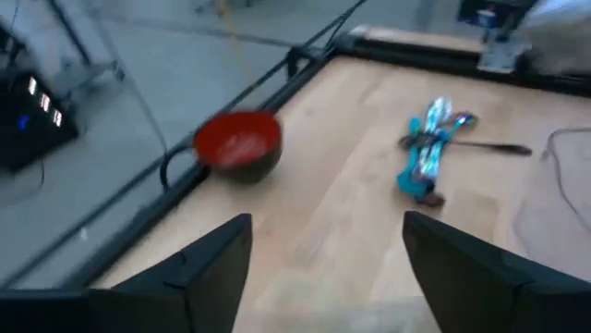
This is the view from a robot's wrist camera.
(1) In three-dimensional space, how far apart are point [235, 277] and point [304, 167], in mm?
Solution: approx 331 millimetres
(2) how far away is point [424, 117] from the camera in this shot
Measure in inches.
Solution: It's about 18.5 inches away.
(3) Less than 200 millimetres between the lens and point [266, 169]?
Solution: no
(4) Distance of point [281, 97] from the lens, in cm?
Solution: The camera is 52.0 centimetres from point [281, 97].
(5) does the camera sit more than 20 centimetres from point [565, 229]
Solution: yes
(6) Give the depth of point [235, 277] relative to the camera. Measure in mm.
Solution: 87 millimetres from the camera.
